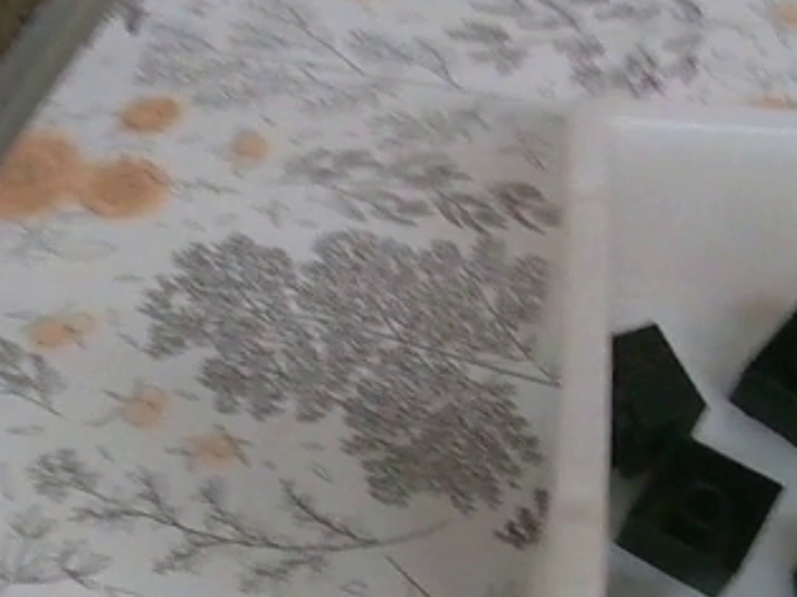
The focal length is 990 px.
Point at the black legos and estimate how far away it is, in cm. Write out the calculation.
Position in the image: (745, 484)
Edge pixels: (666, 572), (728, 458)
Apparent size = √((728 - 666)² + (572 - 458)²) = 130 px
Physical size ≈ 3.5 cm
Distance from the camera = focal length × physical size / apparent size = 990 × 3.5 / 130 = 26.7 cm
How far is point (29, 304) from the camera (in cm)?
34.8
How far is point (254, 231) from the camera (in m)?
0.36
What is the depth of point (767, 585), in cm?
27.4
